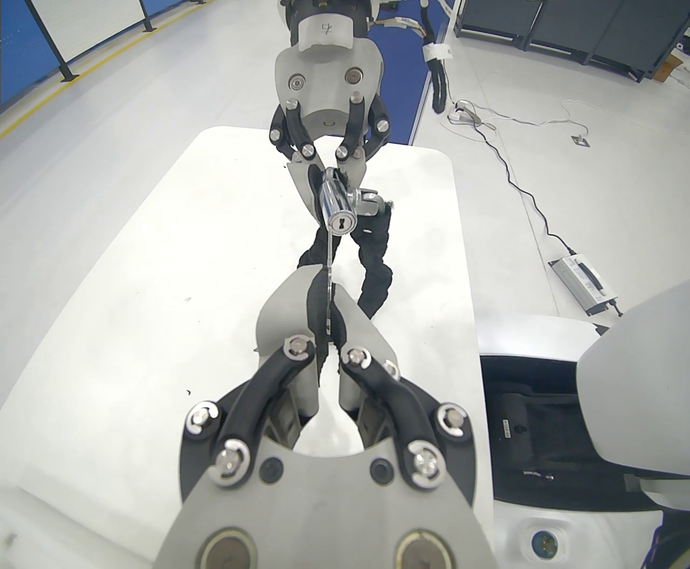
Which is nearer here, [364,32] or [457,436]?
[457,436]

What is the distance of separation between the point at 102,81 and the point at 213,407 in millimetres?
3637

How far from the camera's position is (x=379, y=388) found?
7.9 centimetres

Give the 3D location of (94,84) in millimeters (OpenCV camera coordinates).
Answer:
(-2215, -1923, 2182)

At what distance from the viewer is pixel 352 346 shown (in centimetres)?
9.4

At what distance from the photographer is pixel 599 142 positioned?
1.791 meters

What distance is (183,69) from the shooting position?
7.530 feet

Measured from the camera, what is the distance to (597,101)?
2186 millimetres

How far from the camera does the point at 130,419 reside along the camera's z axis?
29.1 centimetres

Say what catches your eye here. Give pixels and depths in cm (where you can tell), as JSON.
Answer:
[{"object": "black sleeved cable", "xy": [378, 269]}, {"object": "chrome cylinder", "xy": [336, 207], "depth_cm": 15.2}, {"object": "flat metal key", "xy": [329, 259]}, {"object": "power adapter", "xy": [584, 286], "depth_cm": 102.5}]

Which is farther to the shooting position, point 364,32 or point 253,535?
point 364,32

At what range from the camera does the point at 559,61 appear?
2.710 meters

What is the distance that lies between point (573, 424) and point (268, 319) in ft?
2.649

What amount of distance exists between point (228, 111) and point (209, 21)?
2575mm

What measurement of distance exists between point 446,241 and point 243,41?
12.027 ft

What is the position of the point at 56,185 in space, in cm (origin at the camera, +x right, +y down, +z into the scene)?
(-167.5, -63.6, 144.7)

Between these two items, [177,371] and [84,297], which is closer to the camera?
[177,371]

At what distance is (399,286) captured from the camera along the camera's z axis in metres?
0.394
